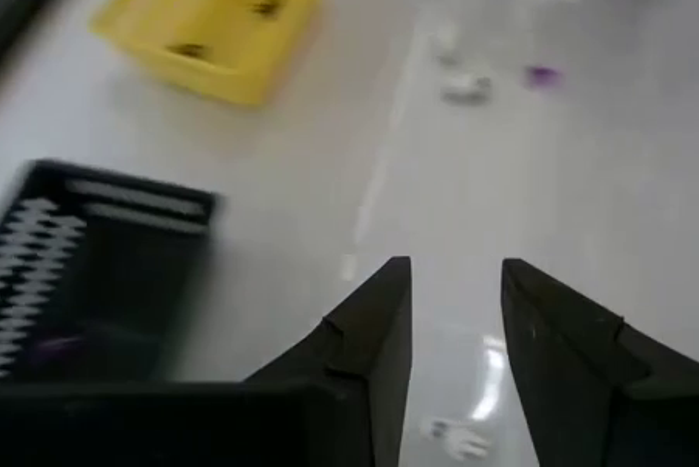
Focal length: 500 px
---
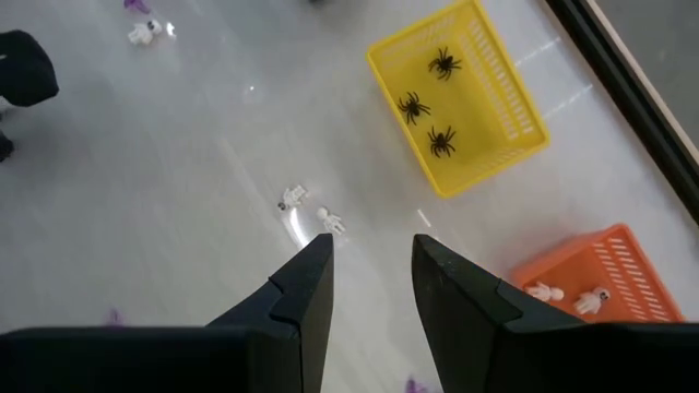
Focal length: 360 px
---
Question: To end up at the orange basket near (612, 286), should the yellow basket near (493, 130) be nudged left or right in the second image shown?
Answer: Right.

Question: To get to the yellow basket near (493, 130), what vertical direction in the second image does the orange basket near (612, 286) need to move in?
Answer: Up.

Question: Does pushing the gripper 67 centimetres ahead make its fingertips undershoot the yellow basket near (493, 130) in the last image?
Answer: No.

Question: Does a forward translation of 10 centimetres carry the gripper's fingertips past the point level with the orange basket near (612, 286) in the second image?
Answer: No.

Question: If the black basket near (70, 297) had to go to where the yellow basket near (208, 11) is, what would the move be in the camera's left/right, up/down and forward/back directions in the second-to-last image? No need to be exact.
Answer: Right 4 centimetres; up 20 centimetres; forward 10 centimetres.

